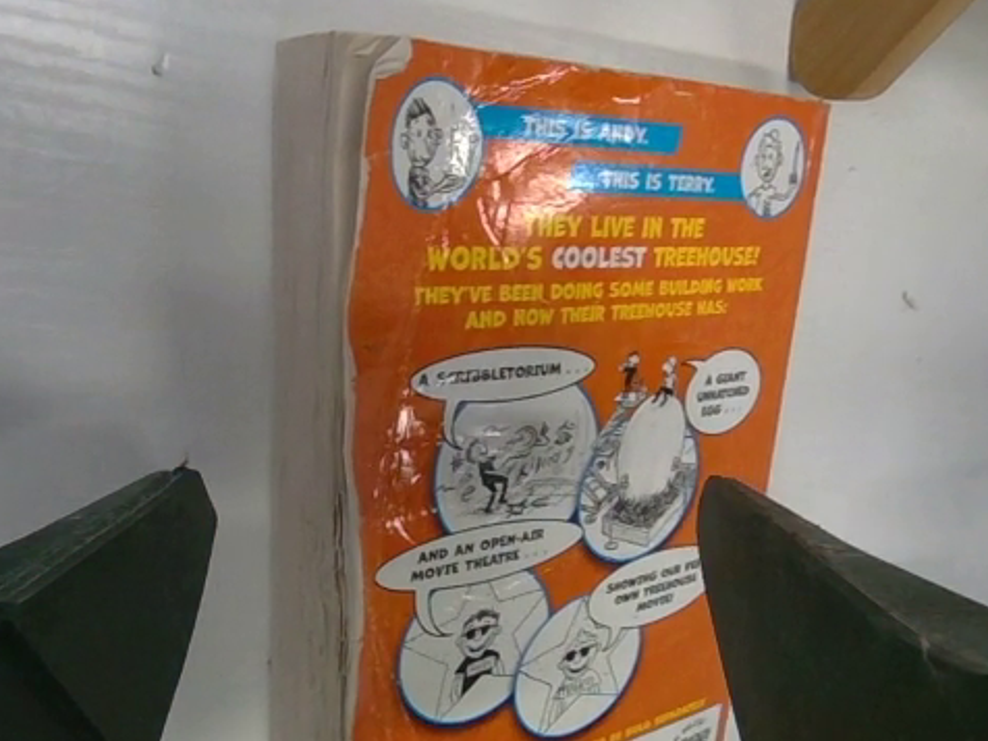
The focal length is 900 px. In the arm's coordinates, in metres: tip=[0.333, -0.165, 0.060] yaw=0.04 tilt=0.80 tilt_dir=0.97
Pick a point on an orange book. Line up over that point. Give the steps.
Orange book: at (542, 212)
Spot straight below the gripper: (391, 451)
Error right in the image ≈ 0.035 m
Error up in the image ≈ 0.042 m
Image right, in the arm's axes = (cos(yaw), sin(yaw)) = (cos(0.04), sin(0.04)) = (0.999, 0.040)
Image up, in the arm's axes = (-sin(yaw), cos(yaw)) = (-0.040, 0.999)
Move = error right × image right + error up × image up = 0.035 × (0.999, 0.040) + 0.042 × (-0.040, 0.999) = (0.033, 0.043) m
New position = tip + move = (0.333, -0.165) + (0.033, 0.043) = (0.366, -0.122) m
Distance to move = √(0.033² + 0.043²) = 0.054 m
Lined up already (within 0.02 m)? 0.054 ≥ 0.02, so no
